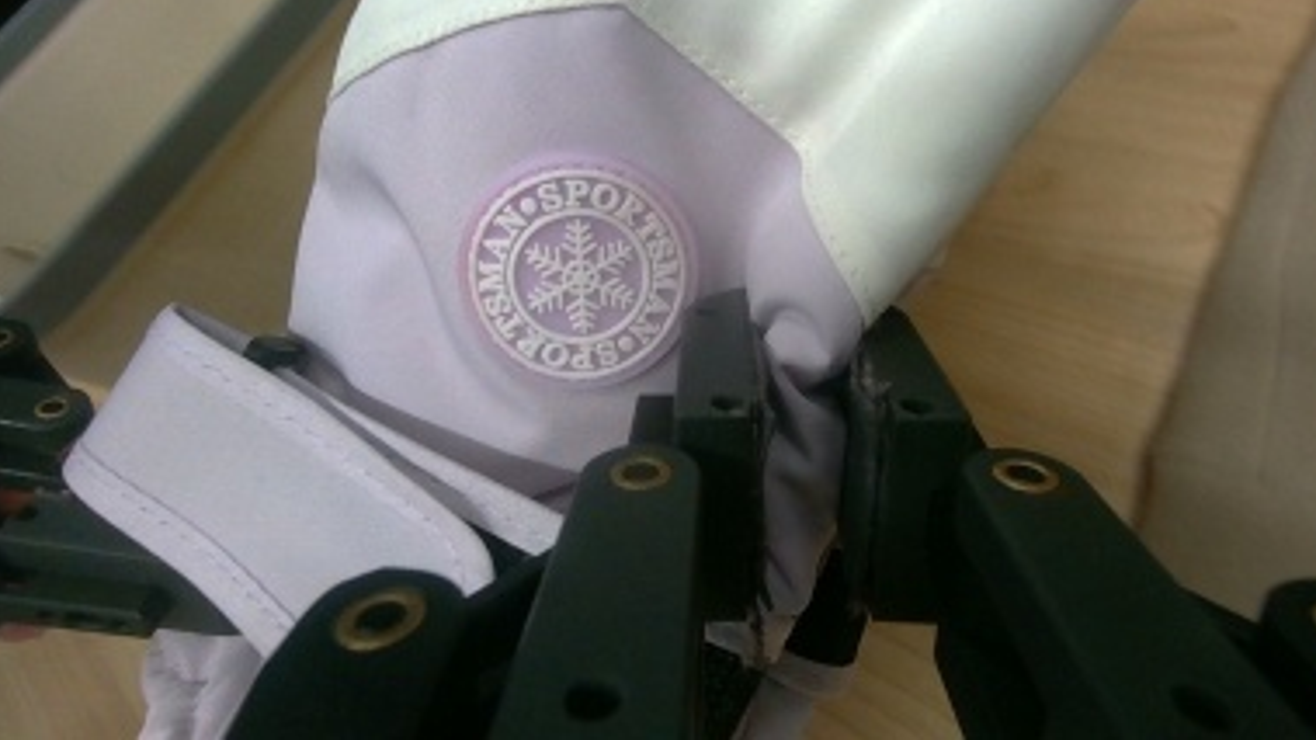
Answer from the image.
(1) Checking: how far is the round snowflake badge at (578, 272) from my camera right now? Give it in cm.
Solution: ~9cm
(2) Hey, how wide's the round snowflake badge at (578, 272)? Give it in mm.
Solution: ~26mm
